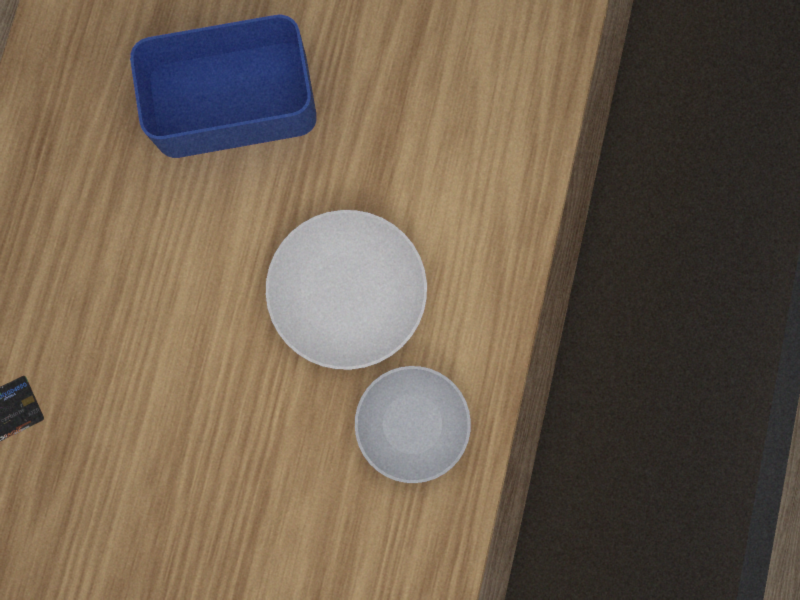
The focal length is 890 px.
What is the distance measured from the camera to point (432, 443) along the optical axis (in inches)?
37.37

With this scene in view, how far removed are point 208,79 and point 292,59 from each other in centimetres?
9.8

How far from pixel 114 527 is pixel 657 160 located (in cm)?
90.9

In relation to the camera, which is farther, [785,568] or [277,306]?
[785,568]

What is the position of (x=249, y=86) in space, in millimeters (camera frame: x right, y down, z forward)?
(-170, -241, 1006)

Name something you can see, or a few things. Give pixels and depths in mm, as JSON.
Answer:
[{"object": "bowl", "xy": [346, 289], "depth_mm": 973}]

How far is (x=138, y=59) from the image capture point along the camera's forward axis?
96.2 cm

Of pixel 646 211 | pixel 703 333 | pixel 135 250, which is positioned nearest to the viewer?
pixel 703 333

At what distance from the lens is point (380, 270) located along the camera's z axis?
0.97 m

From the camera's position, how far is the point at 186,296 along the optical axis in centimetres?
97.7

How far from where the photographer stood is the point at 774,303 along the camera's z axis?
2.444 ft

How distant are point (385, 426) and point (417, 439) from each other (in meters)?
0.04

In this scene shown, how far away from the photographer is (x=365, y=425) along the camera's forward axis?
3.074 ft

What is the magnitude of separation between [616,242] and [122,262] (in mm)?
852

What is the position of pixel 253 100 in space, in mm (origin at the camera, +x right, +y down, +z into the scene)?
(-165, -225, 1004)

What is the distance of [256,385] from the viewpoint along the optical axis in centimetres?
96.3

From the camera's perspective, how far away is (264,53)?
1.01 m

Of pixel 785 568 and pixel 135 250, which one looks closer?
pixel 135 250
